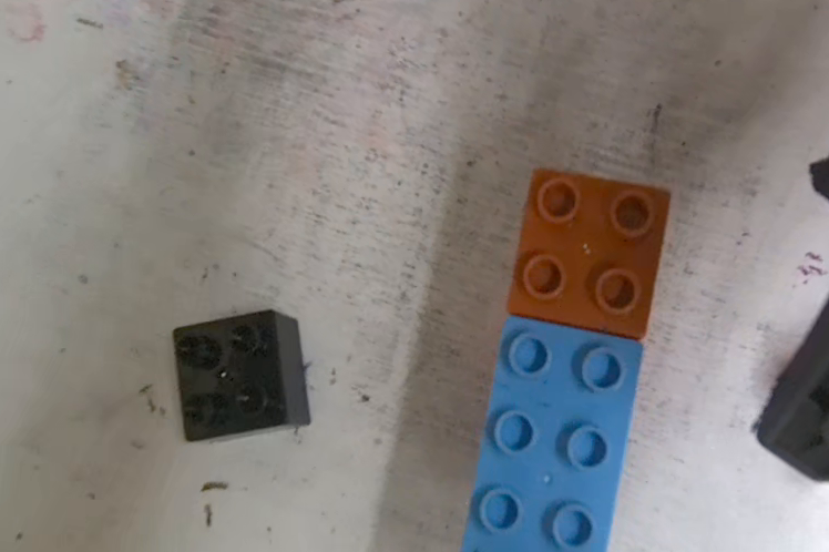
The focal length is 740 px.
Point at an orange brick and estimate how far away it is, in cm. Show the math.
Position in the image: (593, 224)
Edge pixels: (575, 326), (603, 179)
Size in pixels = sqrt((603 - 575)^2 + (326 - 179)^2) = 150 px
Real size: about 3.1 cm
Distance = focal length * real size / size in pixels = 740 * 3.1 / 150 = 15.3 cm
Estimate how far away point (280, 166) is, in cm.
23.3
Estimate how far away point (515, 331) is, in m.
0.16
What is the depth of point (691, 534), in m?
0.21
